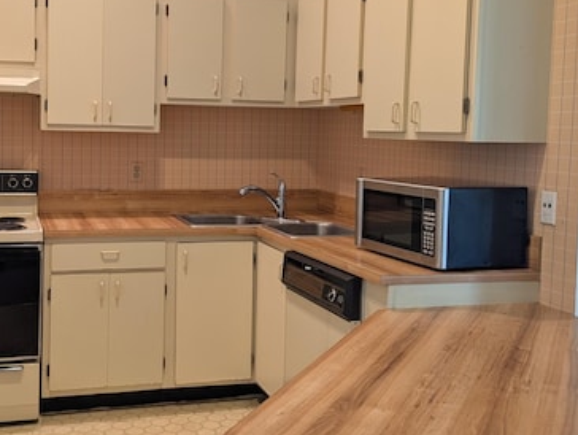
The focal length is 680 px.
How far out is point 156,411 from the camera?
344 centimetres

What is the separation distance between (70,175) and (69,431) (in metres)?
1.36

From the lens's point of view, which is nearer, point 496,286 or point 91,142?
point 496,286

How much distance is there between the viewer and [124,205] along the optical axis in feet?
12.5

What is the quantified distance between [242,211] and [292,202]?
0.33 meters

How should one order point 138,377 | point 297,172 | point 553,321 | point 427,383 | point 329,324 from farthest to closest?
point 297,172, point 138,377, point 329,324, point 553,321, point 427,383

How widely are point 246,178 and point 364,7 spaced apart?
1.40 m

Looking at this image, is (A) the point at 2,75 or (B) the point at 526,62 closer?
(B) the point at 526,62

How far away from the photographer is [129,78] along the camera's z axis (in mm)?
3463

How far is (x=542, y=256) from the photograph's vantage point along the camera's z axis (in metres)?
2.57

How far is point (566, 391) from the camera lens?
5.56 feet

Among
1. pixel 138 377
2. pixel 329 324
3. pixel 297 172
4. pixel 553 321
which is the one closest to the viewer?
pixel 553 321

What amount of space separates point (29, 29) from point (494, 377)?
268cm

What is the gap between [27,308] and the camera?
310cm

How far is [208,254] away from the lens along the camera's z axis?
11.3ft

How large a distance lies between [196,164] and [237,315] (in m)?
0.96

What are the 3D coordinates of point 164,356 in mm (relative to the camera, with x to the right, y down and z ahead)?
(-635, 701, 3455)

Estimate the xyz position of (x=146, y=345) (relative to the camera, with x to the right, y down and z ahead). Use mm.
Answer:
(-715, 638, 3400)

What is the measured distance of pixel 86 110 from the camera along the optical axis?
3.40 metres

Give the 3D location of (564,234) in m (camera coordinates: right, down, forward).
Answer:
(0.93, 0.05, 2.47)

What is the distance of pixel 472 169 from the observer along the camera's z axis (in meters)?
2.99

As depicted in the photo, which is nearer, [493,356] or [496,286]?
[493,356]

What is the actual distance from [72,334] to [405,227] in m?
1.68
